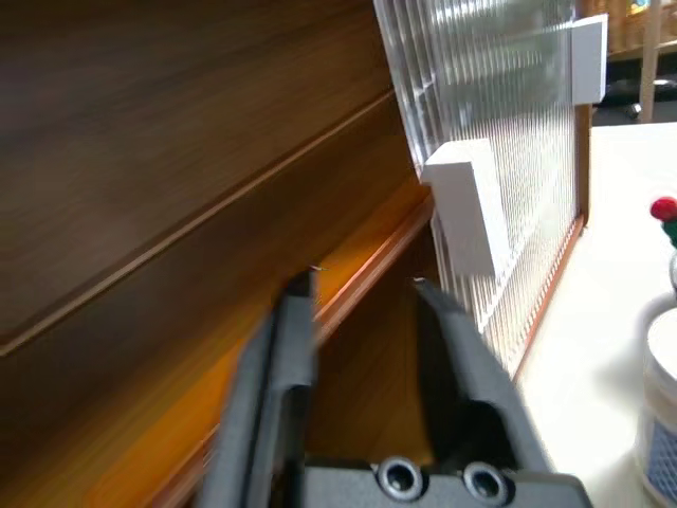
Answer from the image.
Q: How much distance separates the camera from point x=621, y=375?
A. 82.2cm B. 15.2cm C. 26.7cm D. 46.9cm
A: C. 26.7cm
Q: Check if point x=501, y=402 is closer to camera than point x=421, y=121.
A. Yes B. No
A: A. Yes
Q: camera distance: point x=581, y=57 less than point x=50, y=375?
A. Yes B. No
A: B. No
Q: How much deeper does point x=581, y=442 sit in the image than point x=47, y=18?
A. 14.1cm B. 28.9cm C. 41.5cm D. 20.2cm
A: A. 14.1cm
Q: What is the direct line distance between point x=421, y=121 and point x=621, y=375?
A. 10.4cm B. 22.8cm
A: B. 22.8cm
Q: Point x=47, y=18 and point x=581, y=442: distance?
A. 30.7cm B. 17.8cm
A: A. 30.7cm
